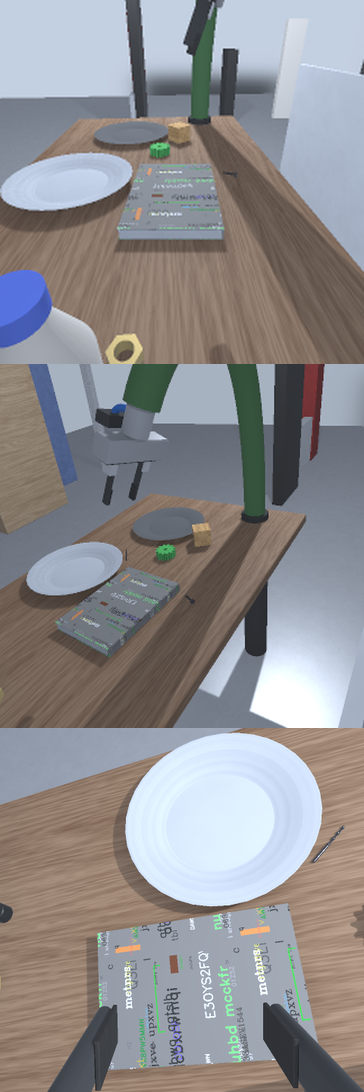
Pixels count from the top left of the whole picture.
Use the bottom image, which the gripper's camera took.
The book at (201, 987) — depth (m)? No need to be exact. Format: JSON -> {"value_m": 0.38}
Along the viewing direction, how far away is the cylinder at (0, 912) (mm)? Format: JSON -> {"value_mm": 474}
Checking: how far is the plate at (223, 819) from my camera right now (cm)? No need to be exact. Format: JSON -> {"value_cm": 46}
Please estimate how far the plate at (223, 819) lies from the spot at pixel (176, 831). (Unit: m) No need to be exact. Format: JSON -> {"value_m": 0.07}
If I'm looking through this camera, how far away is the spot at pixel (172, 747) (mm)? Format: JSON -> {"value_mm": 1290}
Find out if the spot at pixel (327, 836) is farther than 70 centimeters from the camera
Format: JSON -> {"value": false}
